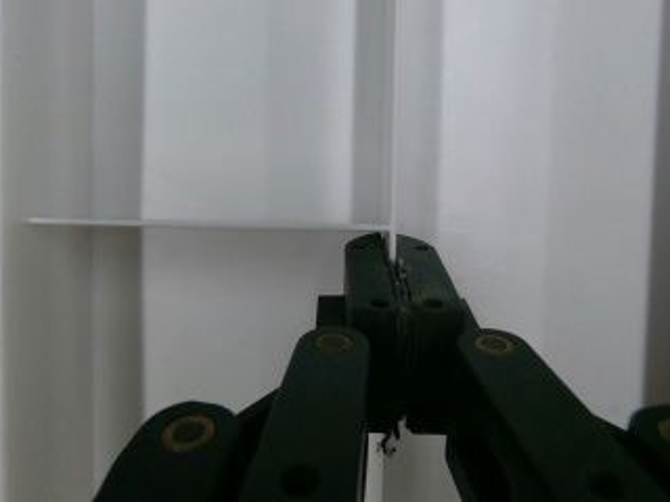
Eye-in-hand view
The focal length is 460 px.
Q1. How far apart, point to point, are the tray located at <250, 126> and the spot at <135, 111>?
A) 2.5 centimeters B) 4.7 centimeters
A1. B)

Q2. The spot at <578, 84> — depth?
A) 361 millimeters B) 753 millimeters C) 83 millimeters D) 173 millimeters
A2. D)

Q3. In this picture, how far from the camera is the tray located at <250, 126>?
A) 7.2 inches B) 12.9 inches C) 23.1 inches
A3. A)

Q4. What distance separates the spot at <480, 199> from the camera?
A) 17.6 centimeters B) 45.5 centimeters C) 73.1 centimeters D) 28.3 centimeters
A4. A)

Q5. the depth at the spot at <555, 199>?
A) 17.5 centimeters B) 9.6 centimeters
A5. A)

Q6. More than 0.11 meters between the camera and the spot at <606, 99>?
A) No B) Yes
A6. B)

